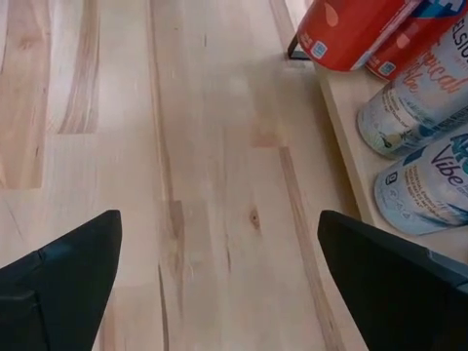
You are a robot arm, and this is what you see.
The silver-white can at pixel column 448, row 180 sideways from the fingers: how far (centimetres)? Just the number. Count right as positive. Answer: +13.6
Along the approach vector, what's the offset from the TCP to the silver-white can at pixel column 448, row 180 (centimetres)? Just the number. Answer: 7.5
